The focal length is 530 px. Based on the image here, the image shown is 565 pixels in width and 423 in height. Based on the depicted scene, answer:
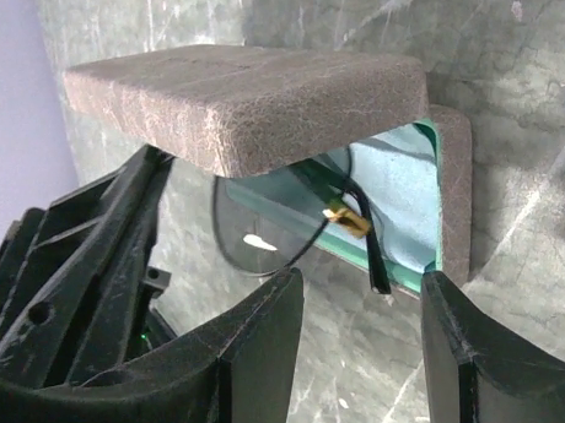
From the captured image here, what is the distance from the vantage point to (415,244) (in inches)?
7.56

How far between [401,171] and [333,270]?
8.8cm

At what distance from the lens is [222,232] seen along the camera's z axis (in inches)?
14.55

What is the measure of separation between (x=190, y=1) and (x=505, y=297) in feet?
0.798

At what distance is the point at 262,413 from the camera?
101 mm

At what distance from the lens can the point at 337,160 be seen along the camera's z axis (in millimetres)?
218

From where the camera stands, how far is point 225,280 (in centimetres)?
39.6

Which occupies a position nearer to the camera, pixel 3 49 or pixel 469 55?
pixel 469 55

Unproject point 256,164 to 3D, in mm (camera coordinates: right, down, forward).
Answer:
(-6, -11, 129)

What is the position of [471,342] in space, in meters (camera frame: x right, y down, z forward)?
(0.031, 0.022, 0.085)

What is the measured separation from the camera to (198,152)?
13.7cm

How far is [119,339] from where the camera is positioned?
0.800ft

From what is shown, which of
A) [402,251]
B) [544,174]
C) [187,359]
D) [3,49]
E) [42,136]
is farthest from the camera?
[42,136]

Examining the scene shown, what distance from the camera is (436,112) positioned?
158 mm

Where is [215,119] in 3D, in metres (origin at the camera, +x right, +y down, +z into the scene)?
(-0.014, -0.021, 0.125)

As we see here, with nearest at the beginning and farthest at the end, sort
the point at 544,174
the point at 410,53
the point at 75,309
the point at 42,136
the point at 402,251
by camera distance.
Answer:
the point at 544,174, the point at 410,53, the point at 402,251, the point at 75,309, the point at 42,136

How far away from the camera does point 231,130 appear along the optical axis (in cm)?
12.3

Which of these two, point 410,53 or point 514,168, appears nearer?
point 514,168

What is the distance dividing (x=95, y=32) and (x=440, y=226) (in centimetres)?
42.9

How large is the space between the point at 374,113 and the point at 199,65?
0.256 ft

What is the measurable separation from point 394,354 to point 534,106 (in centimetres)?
13.7

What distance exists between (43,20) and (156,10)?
367 millimetres

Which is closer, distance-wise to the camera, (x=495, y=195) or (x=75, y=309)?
(x=495, y=195)
